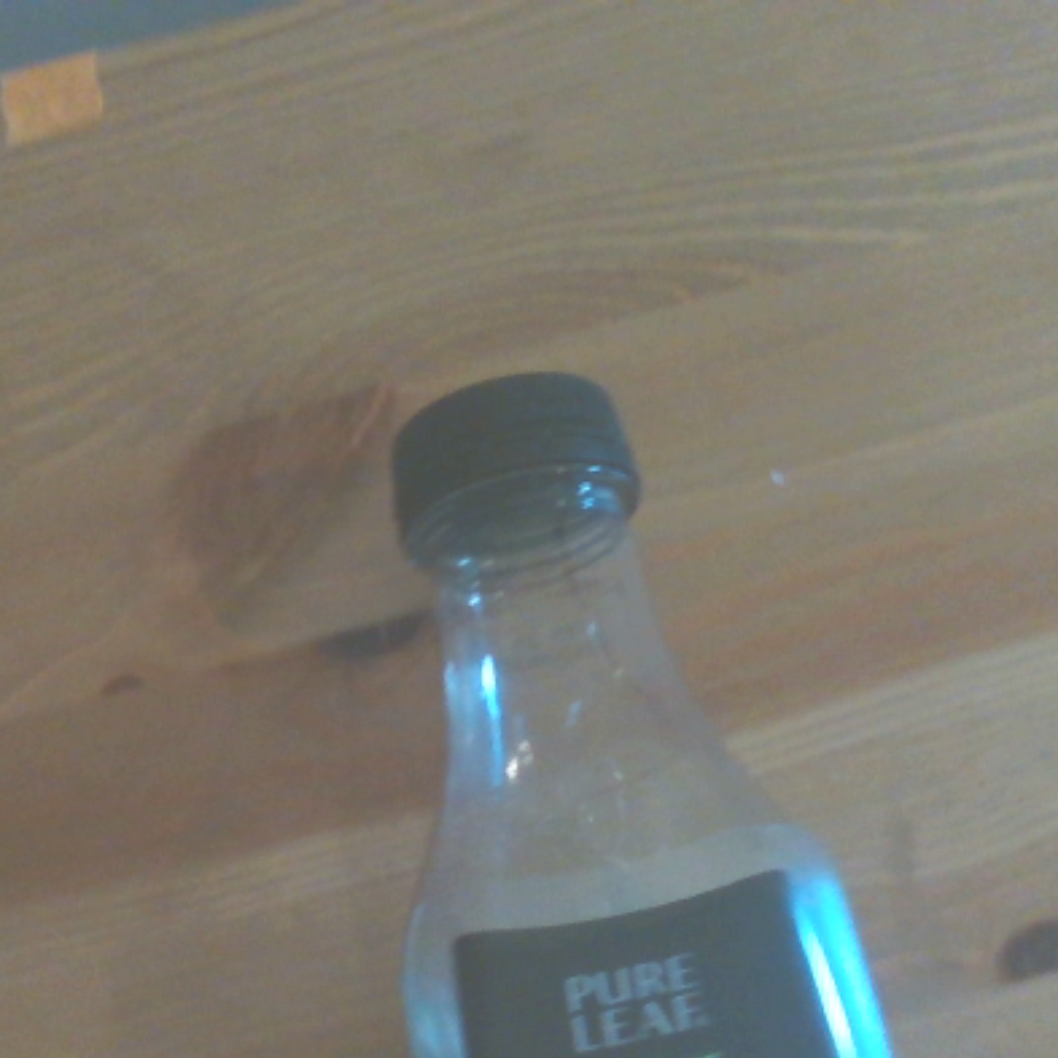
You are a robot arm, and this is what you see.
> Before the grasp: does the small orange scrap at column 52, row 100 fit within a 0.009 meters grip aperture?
no
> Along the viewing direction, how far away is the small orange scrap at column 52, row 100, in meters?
The distance from the camera to the small orange scrap at column 52, row 100 is 0.340 meters.
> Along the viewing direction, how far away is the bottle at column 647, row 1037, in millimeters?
From the viewpoint of this photo, the bottle at column 647, row 1037 is 205 millimeters away.
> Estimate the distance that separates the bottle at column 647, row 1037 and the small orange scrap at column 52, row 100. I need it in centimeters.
From the bottle at column 647, row 1037 to the small orange scrap at column 52, row 100 it is 23.7 centimeters.
